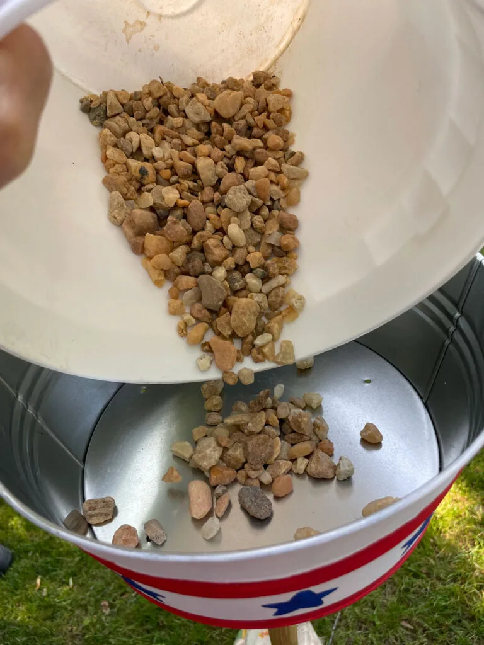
<question>Check whether the width of the small tan pebble seen at (x=244, y=316) is under 0.03 m. Answer yes or no.</question>
<answer>Yes</answer>
<question>Camera-to-small tan pebble seen at (x=244, y=316) range? Tell me briefly.</question>
<answer>About 0.567 m.</answer>
<question>Along its longest axis, how long is the small tan pebble seen at (x=244, y=316)? Answer in a sentence.</question>
<answer>I'd put the small tan pebble seen at (x=244, y=316) at 0.026 m.</answer>
